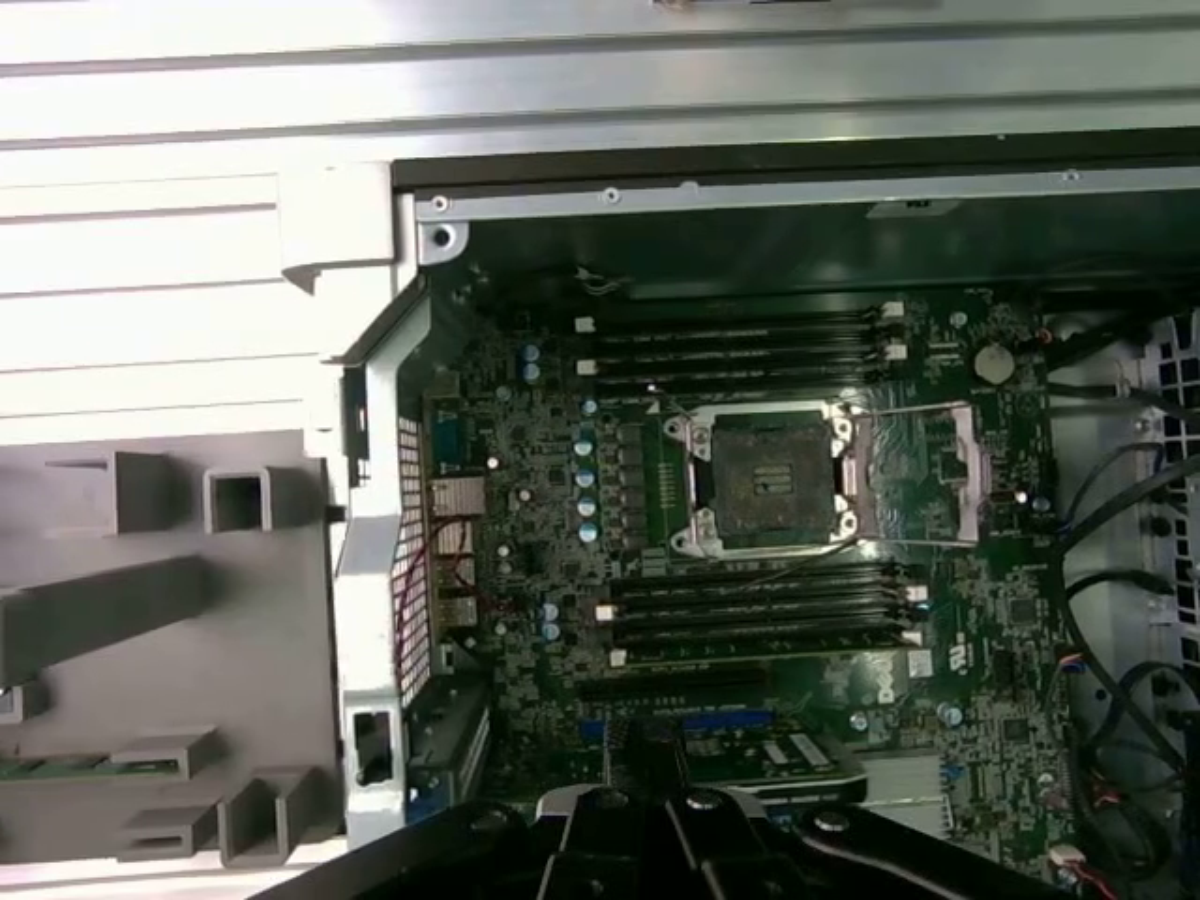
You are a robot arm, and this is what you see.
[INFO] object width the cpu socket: 8.7 centimetres
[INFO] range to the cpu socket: 36.3 centimetres
